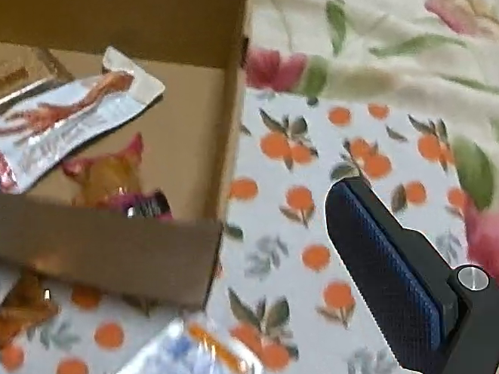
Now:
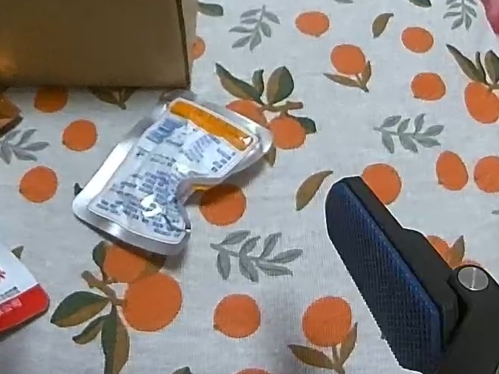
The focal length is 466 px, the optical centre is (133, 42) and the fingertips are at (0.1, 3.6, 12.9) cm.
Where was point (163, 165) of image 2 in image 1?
out of view
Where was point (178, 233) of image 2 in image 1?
out of view
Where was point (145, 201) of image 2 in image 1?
out of view
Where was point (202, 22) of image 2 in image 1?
[224, 244]
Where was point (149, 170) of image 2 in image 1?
out of view
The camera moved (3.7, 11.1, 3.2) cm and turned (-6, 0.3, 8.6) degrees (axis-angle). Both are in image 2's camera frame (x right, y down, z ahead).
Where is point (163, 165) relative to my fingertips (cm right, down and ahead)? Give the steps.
In image 1: out of view, so can't triangulate
Depth ~ 20.3 cm
Right of the camera ~ 1.4 cm
Down from the camera ~ 5.5 cm
Offset = (right, down, depth) - fingertips = (1.4, 5.5, 20.3) - (0.1, 3.6, 12.9) = (1.3, 1.9, 7.4) cm
Between the fingers? no
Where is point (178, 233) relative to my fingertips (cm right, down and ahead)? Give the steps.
In image 1: out of view, so can't triangulate
Depth ~ 17.9 cm
Right of the camera ~ 1.9 cm
Down from the camera ~ 7.8 cm
Offset = (right, down, depth) - fingertips = (1.9, 7.8, 17.9) - (0.1, 3.6, 12.9) = (1.8, 4.2, 5.0) cm
Between the fingers? no
